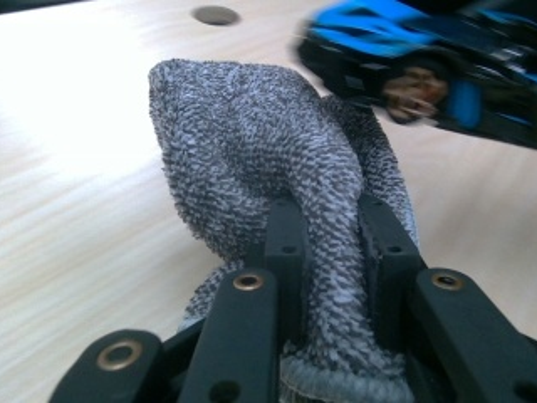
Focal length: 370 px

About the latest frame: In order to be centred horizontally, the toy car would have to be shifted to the left.
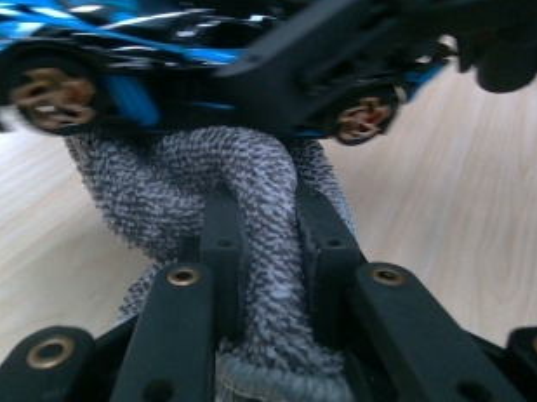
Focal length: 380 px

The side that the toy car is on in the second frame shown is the left.
